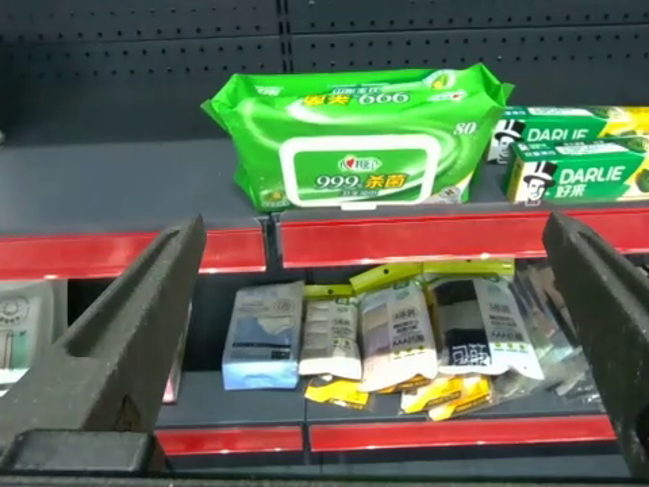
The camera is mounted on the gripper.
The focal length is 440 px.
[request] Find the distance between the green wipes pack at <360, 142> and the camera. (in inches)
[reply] Roughly 12.2 in.
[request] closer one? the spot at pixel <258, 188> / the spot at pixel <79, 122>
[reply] The spot at pixel <258, 188> is in front.
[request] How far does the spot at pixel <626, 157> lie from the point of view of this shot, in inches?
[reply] Around 14.2 in.
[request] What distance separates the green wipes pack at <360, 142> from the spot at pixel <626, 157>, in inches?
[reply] That's roughly 9.1 in.
